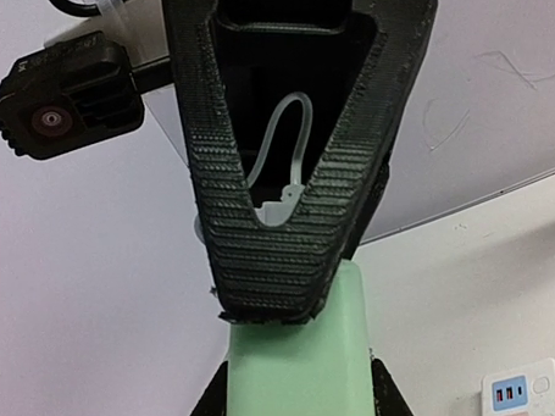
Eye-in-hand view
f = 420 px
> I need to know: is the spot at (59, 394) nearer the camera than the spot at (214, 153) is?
no
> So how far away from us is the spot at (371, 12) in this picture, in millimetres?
around 79 mm
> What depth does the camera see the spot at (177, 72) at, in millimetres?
around 80 mm
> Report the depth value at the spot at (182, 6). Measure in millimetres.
around 83 mm
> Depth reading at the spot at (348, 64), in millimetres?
around 90 mm
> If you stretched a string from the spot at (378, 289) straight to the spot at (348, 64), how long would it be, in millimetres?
around 578 mm
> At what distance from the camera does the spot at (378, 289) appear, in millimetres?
around 627 mm
